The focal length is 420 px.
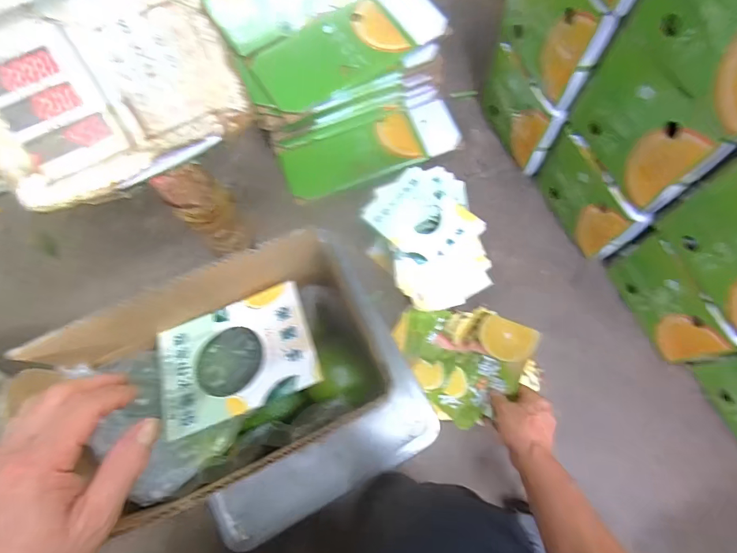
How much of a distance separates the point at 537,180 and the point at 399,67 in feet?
1.014

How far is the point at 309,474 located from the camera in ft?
1.717

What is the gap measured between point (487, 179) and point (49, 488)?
0.705 m

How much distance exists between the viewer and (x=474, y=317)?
65.8 cm

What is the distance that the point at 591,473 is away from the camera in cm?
60.6

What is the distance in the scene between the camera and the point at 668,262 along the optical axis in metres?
0.538

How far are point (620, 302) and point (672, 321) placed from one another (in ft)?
0.293

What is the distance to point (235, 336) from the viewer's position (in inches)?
16.21

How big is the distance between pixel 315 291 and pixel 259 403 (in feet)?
0.372

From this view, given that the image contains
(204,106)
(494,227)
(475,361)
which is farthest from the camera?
(494,227)

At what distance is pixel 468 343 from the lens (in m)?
0.643

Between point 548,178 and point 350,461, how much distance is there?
543 millimetres

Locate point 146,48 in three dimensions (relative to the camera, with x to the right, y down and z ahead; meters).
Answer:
(-0.211, -0.217, 0.399)

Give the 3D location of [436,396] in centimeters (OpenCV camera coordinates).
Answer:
(10.3, 18.0, 62.4)

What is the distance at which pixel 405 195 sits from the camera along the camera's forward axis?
0.628 metres

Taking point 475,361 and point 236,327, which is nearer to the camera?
point 236,327

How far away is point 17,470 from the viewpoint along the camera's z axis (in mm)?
231

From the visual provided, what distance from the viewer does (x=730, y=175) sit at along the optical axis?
40.9 cm

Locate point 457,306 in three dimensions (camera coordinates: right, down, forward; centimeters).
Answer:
(14.6, 4.9, 67.6)

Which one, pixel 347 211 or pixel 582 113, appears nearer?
pixel 582 113

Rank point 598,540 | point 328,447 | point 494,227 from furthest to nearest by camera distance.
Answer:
1. point 494,227
2. point 328,447
3. point 598,540

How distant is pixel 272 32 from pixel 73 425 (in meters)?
0.682
